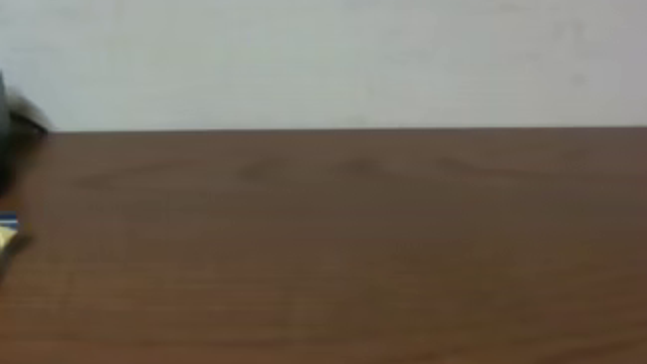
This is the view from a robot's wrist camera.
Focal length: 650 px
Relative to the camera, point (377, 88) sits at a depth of 61 cm.
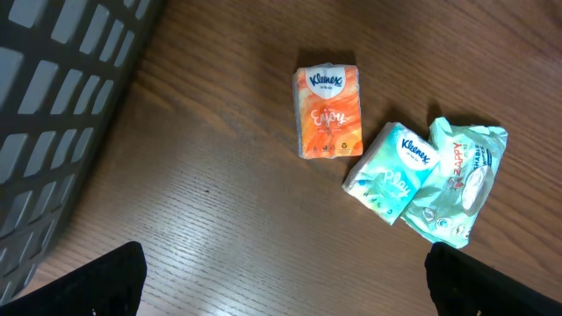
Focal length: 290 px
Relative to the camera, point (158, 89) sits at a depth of 25 cm.
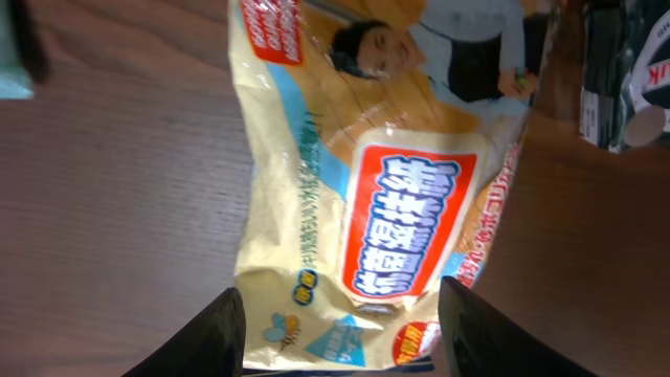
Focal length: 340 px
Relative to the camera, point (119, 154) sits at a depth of 17 cm.
